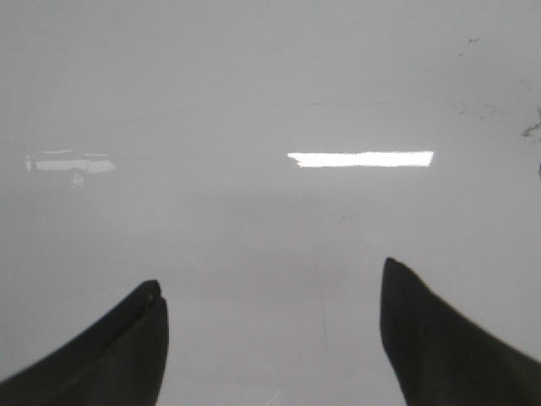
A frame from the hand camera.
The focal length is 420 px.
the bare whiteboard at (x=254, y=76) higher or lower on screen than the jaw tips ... higher
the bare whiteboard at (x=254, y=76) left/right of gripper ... left
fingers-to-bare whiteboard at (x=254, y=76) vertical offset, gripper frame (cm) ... up 3.8
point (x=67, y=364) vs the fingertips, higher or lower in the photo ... lower
